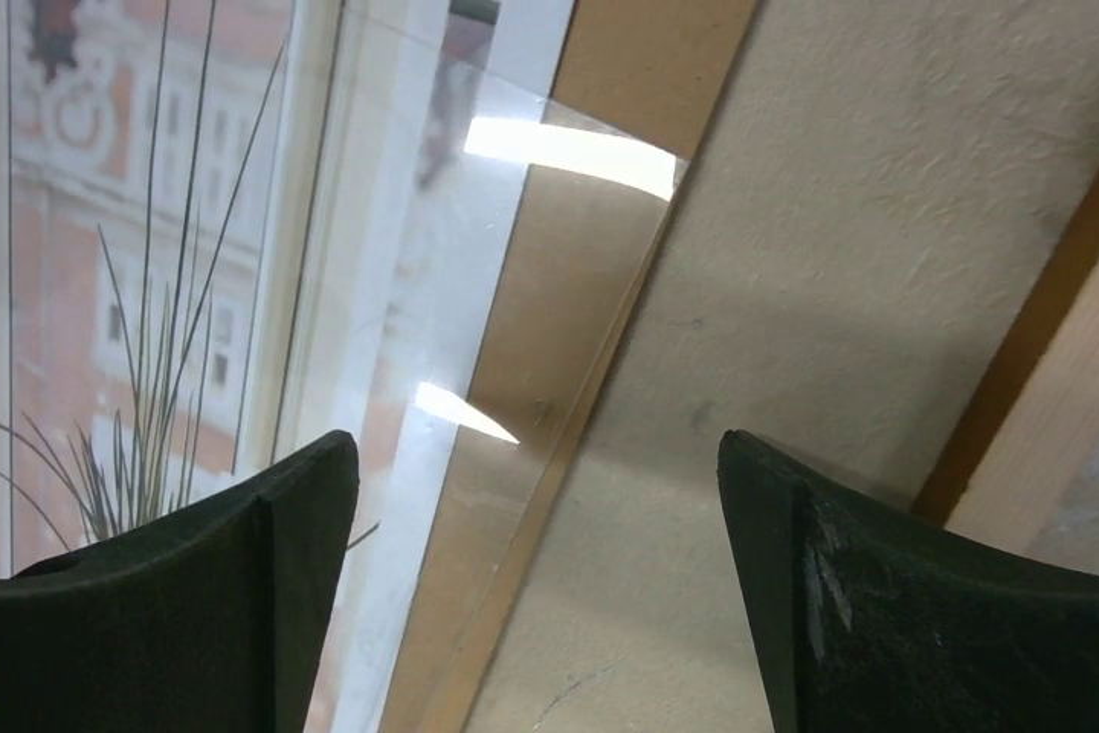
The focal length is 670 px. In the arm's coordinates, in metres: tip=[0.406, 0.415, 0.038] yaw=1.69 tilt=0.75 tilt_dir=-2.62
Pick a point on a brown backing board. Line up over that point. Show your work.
Brown backing board: pixel (652, 52)
Spot straight below the gripper: (564, 423)
Gap right in the picture ≈ 0.020 m
Gap up in the picture ≈ 0.083 m
Picture right, in the arm's axes = (cos(yaw), sin(yaw)) = (cos(1.69), sin(1.69)) = (-0.119, 0.993)
Picture up, in the arm's axes = (-sin(yaw), cos(yaw)) = (-0.993, -0.119)
Move = gap right × picture right + gap up × picture up = 0.020 × (-0.119, 0.993) + 0.083 × (-0.993, -0.119) = (-0.085, 0.010) m
Goal = tip + move = (0.406, 0.415) + (-0.085, 0.010) = (0.321, 0.425) m
Length of the move = √((-0.085)² + 0.010²) = 0.086 m
Lined up to begin with (within 0.02 m)? 0.086 ≥ 0.02, so no
